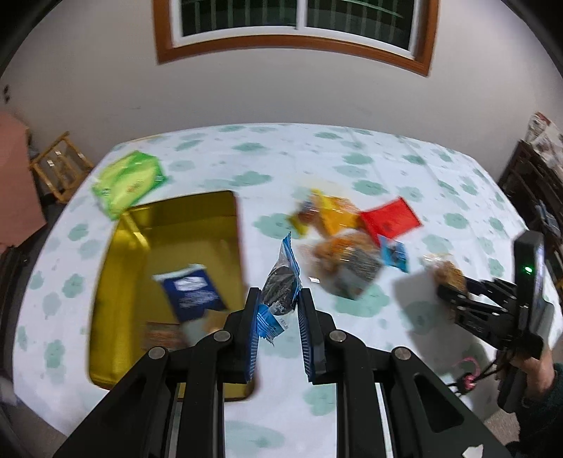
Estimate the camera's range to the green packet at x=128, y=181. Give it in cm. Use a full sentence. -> The range from the camera to the green packet at x=128, y=181 is 30.0 centimetres.
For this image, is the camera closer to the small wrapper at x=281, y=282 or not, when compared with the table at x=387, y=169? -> yep
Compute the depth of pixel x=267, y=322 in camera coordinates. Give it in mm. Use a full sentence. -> The distance from the camera to pixel x=267, y=322 is 112 millimetres.
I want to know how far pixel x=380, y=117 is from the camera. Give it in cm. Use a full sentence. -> The z-distance from the camera to pixel x=380, y=117 is 106.8 centimetres.
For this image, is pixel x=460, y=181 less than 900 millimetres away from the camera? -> yep
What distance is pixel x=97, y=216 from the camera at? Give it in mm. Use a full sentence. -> The camera is separated from pixel x=97, y=216 by 310 millimetres.
